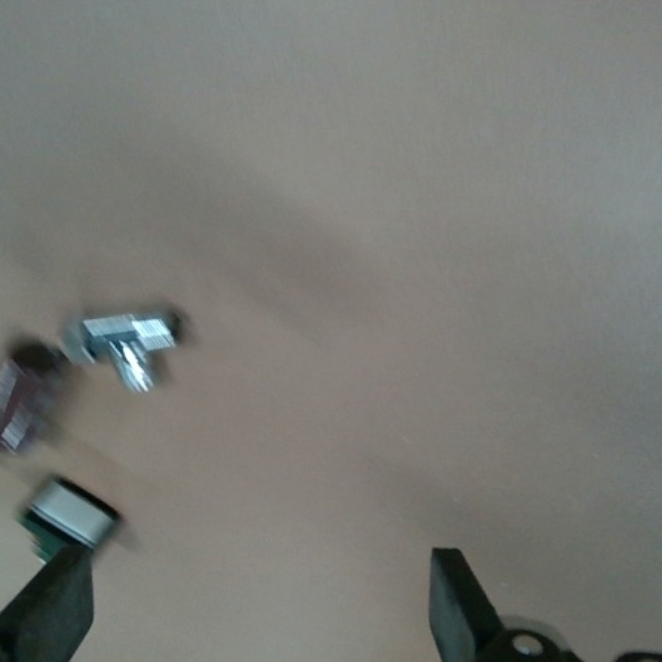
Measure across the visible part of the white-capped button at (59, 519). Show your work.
Real size ≈ 5.0 cm
Edges: (33, 497), (97, 550)
Size in the image = √((97 - 33)² + (550 - 497)²) = 83 px
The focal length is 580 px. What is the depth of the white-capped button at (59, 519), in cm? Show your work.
Depth = focal length × real size / size in the image = 580 × 5.0 / 83 = 34.9 cm
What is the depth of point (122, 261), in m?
0.286
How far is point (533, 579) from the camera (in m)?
0.304
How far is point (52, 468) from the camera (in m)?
0.352
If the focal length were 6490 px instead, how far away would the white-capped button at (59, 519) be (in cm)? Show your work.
Depth = focal length × real size / size in the image = 6490 × 5.0 / 83 = 391.0 cm
